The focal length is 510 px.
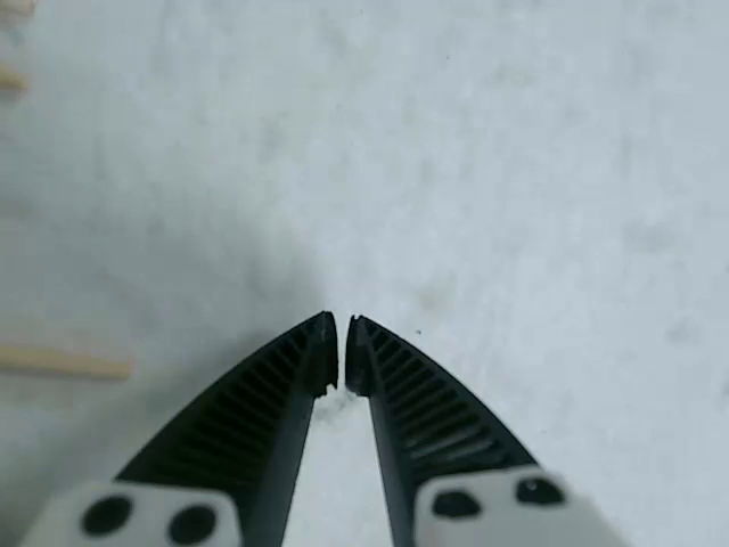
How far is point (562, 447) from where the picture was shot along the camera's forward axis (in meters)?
0.160

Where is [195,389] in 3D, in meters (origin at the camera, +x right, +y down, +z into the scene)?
(-0.043, 0.028, 0.125)

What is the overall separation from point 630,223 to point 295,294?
0.110 m

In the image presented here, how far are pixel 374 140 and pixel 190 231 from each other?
2.09 inches

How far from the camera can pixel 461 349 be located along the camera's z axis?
0.486 feet

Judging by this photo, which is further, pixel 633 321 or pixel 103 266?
pixel 633 321

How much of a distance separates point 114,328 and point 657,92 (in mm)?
175

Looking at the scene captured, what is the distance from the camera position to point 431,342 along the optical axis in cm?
14.4

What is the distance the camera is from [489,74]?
14.9 cm

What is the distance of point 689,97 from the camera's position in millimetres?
172

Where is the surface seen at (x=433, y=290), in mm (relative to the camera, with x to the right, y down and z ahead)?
(17, 5, 145)

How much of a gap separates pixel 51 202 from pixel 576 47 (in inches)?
5.91

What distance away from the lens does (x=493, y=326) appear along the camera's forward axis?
0.151 m

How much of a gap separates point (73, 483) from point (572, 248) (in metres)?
0.147

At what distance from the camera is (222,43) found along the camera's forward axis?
0.410 feet

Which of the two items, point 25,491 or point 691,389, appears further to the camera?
point 691,389

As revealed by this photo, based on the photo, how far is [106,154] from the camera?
0.118 metres

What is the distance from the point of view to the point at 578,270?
160 millimetres

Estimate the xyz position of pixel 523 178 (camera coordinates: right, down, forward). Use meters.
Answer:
(0.045, -0.028, 0.153)

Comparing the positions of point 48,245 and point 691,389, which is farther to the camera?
point 691,389

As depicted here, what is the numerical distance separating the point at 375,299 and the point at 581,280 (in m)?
0.068
